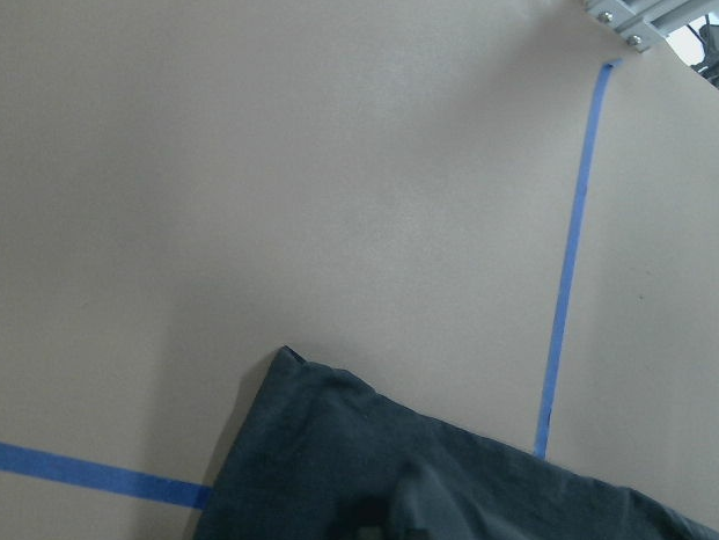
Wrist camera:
Along the camera's viewing axis, the point at <534, 357> is 34 centimetres out.
Taking depth into account, the point at <48, 63> and the point at <145, 205> are 7 centimetres apart.
The point at <168, 38> sits 26 centimetres from the camera.
In the comparison between the point at <388, 147> and the point at <145, 205>, the closer to the camera is the point at <145, 205>.
